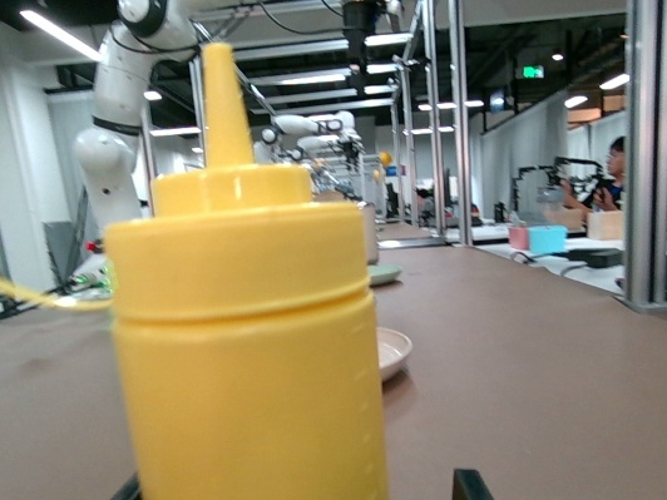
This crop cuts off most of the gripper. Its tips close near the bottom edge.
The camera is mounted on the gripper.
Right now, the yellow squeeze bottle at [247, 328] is 0.089 m from the gripper tips.
